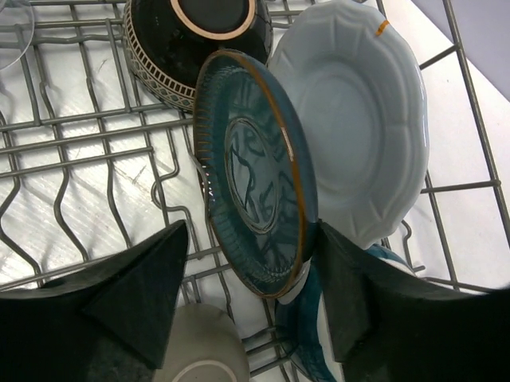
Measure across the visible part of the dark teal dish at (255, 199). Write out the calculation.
Actual size: about 12.6 cm
Edge pixels: (228, 50), (283, 295)
Apparent size = sqrt((283 - 228)^2 + (295 - 50)^2) = 251 px
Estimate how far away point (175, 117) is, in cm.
24.3
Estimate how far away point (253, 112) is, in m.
0.16
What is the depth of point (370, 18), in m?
0.14
